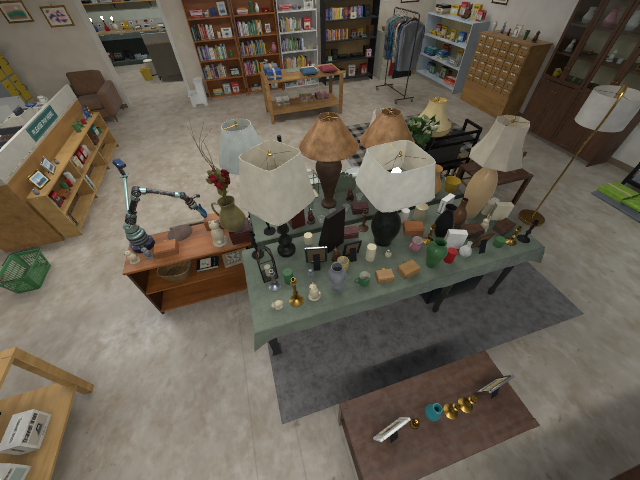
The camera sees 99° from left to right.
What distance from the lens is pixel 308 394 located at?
212.2 cm

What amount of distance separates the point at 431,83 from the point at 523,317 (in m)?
6.44

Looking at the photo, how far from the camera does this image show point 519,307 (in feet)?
8.46

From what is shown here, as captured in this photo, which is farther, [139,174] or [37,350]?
[139,174]

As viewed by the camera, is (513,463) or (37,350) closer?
(513,463)

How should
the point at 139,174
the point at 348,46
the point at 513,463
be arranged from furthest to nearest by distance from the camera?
the point at 348,46
the point at 139,174
the point at 513,463

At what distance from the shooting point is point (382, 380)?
217.7cm

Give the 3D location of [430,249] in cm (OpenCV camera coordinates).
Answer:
(75.7, 6.5, 187.5)

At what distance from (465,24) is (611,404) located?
726.5 cm

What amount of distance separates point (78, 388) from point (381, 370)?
2.34m

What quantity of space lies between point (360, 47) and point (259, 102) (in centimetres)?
299.3

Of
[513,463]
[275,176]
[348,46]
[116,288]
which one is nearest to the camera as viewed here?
[275,176]

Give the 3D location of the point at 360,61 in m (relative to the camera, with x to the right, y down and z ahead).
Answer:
(1.053, -4.641, 7.114)

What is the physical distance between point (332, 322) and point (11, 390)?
2.66 m

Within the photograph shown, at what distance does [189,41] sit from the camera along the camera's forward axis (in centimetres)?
583.8

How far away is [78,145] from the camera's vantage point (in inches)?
149.29

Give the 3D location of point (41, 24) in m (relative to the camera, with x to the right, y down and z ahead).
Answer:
(-5.139, -3.977, 5.049)

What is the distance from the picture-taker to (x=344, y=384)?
7.101ft

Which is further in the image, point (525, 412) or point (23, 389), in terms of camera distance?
point (23, 389)

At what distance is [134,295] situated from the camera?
2.79 meters

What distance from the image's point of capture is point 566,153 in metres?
4.43

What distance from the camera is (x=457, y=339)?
93.96 inches

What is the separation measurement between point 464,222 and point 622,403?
1.74 metres
